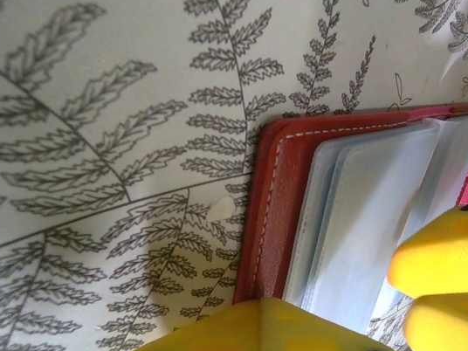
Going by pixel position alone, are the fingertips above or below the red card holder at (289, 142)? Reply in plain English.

In the image, the fingertips are below the red card holder at (289, 142).

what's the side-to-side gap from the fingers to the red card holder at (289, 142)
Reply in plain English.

Should be 0.2 inches to the right.

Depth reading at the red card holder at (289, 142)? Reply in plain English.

2.9 inches.

